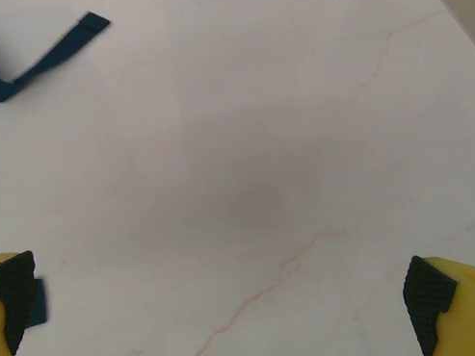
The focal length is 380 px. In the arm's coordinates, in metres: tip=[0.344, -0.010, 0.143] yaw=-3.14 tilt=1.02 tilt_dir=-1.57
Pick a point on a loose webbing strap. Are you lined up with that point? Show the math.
Loose webbing strap: at (25, 77)
Spot straight below the gripper: (217, 328)
Offset right in the picture: about -0.147 m
Offset up in the picture: about 0.168 m
Picture right, in the arm's axes = (cos(yaw), sin(yaw)) = (cos(-3.14), sin(-3.14)) = (-1.000, -0.002)
Picture up, in the arm's axes = (-sin(yaw), cos(yaw)) = (0.002, -1.000)
Move = offset right * picture right + offset up * picture up = -0.147 * (-1.000, -0.002) + 0.168 * (0.002, -1.000) = (0.147, -0.168) m
Goal = tip + move = (0.344, -0.010) + (0.147, -0.168) = (0.491, -0.178) m
Length of the move = sqrt(0.147^2 + (-0.168)^2) = 0.223 m
Lined up (within 0.02 m)? 0.223 >= 0.02, so no
